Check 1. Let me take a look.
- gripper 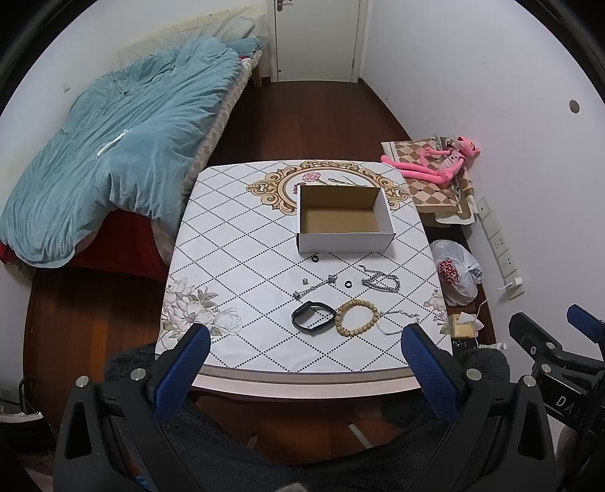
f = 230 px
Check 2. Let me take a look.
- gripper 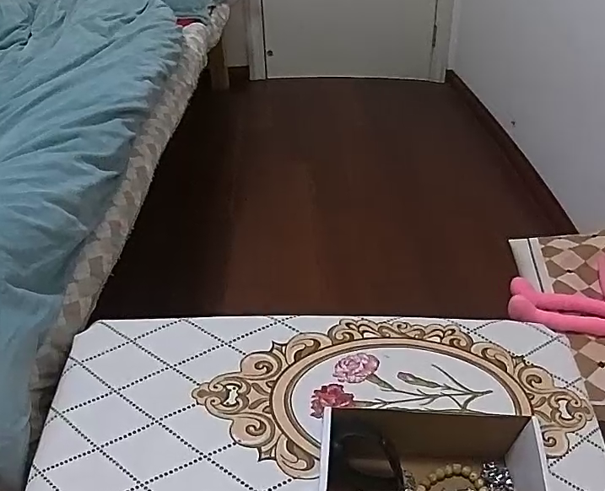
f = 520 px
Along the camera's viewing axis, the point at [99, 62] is thirty-eight inches out.
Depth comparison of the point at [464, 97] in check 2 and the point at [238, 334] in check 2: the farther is the point at [464, 97] in check 2.
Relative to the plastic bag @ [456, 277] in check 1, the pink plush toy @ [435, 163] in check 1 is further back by eight inches.
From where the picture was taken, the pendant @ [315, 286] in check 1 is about seventeen inches away.
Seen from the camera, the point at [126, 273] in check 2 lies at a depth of fifty-two inches.
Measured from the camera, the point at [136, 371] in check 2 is twenty inches away.
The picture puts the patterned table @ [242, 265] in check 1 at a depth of eighteen inches.
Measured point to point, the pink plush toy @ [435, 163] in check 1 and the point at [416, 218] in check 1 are twenty-seven inches apart.
